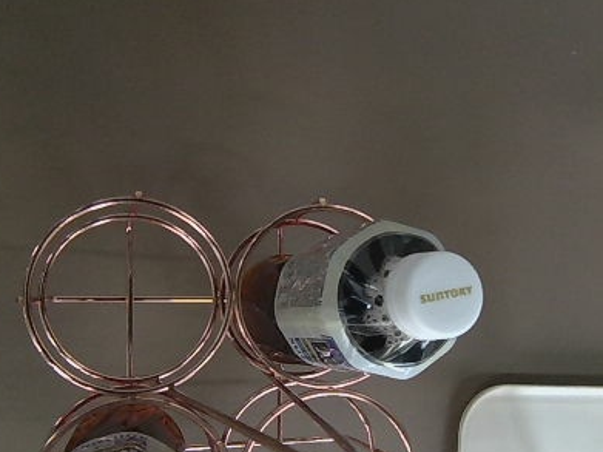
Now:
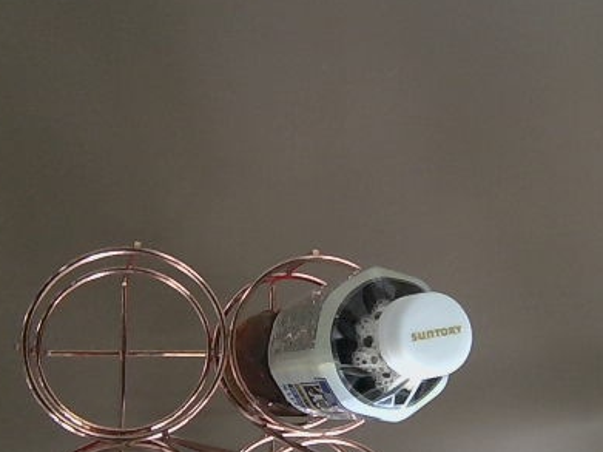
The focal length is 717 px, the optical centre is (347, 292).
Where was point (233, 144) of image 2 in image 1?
out of view
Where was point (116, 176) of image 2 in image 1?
out of view
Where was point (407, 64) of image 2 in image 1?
out of view
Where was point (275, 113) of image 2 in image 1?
out of view
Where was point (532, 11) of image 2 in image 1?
out of view
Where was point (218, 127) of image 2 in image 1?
out of view
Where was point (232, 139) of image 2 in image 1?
out of view
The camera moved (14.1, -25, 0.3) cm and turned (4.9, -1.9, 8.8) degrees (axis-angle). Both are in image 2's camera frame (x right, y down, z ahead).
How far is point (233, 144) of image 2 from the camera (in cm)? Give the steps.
Same point in image 1: out of view, so can't triangulate
Estimated depth ≈ 52.5 cm
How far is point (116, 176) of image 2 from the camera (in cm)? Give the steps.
Same point in image 1: out of view, so can't triangulate
Estimated depth ≈ 50.3 cm
